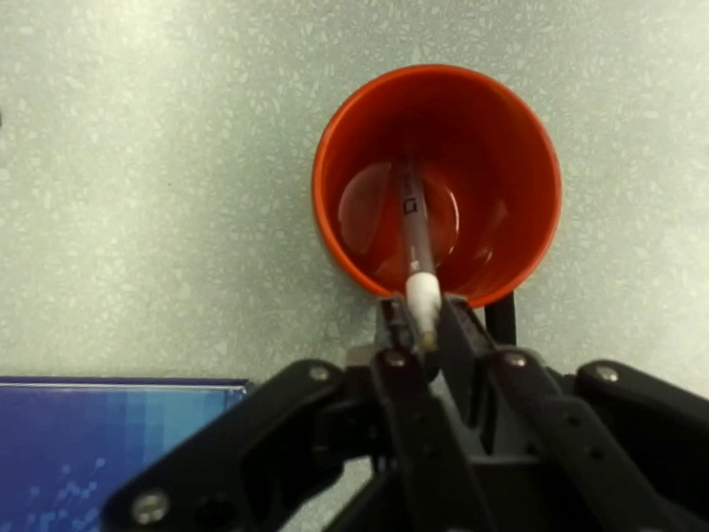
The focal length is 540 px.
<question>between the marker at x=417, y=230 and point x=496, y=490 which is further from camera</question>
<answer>Of the marker at x=417, y=230 and point x=496, y=490, the one farther from the camera is the marker at x=417, y=230.</answer>
